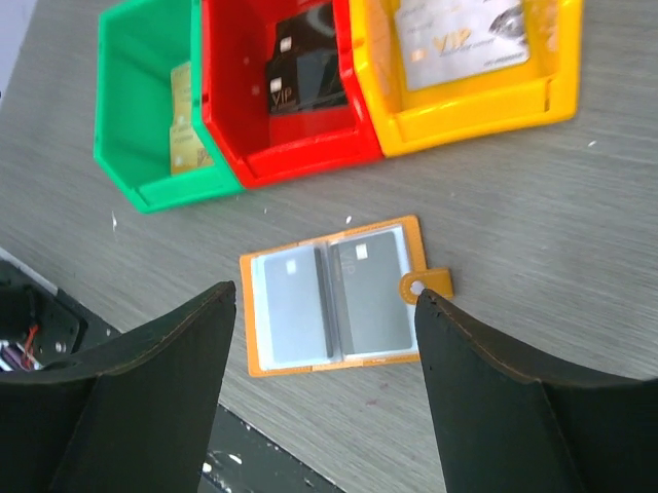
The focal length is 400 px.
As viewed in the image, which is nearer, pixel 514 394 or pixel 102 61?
pixel 514 394

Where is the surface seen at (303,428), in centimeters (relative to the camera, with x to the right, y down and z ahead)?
(-2.1, 14.3, 31.4)

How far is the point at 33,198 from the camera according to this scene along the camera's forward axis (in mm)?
508

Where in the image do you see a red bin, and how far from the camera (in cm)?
[298,160], 30.0 cm

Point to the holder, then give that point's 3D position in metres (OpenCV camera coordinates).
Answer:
[326, 293], at (-0.003, 0.036, 0.310)

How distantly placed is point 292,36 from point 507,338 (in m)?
0.346

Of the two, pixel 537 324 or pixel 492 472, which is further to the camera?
pixel 537 324

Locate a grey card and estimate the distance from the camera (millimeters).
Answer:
[293,305], 320 millimeters

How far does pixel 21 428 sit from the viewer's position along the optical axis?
0.051 metres

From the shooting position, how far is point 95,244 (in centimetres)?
44.6

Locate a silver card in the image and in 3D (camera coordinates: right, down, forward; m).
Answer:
[463,41], at (0.097, -0.150, 0.292)

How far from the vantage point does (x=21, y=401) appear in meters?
0.047

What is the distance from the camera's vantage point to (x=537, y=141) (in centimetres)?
26.8

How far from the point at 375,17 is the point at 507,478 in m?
0.274

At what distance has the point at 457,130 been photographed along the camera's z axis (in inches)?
10.15

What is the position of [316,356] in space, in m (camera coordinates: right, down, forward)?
(-0.011, 0.084, 0.306)

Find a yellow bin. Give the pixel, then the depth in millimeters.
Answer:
(473, 113), 249 millimeters

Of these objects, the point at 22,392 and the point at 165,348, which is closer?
the point at 22,392

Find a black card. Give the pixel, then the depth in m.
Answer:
(305, 69), 0.348 m

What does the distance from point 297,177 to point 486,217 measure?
0.514ft

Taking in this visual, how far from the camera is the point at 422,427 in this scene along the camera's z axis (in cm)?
27.7

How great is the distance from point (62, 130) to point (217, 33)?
0.315 metres

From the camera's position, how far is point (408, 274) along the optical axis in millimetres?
265
